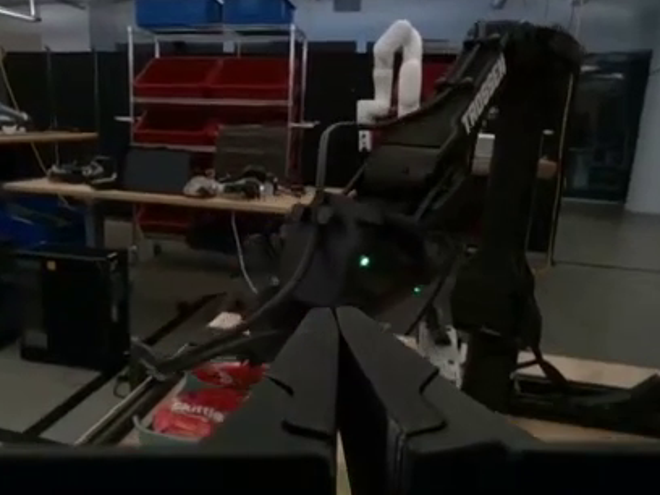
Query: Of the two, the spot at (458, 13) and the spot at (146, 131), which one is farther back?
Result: the spot at (458, 13)
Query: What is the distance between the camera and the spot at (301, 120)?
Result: 3.55 m
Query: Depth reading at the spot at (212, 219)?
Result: 2.90 m
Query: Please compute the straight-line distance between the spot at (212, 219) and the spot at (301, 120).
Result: 1.07 m
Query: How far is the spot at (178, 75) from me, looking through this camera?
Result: 3.46 m
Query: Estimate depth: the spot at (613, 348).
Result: 2.71 m
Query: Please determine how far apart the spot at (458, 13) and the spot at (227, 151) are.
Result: 2.75 m
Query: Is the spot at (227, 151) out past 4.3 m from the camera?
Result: no
